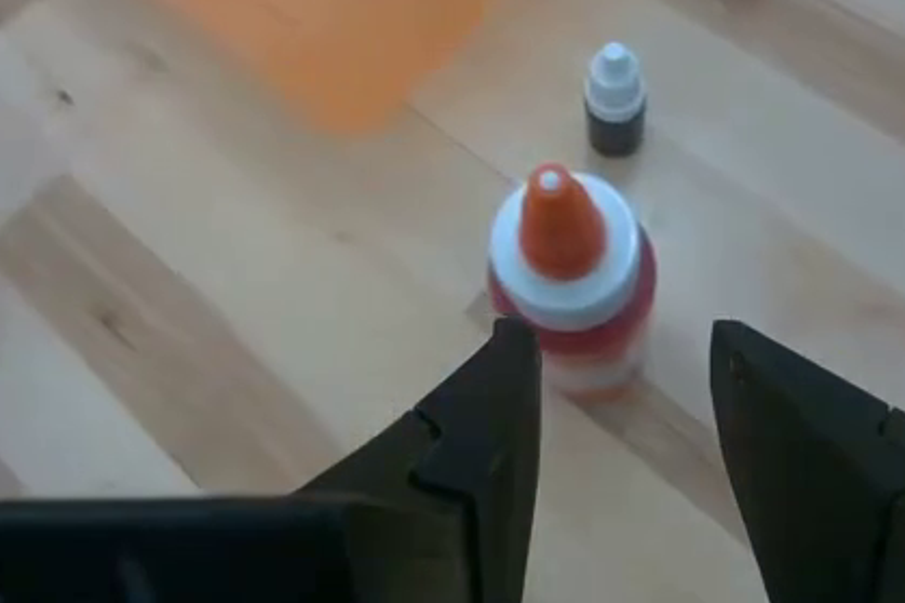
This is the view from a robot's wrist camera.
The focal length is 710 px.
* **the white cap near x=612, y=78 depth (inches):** 7.8
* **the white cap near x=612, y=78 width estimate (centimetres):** 1.6
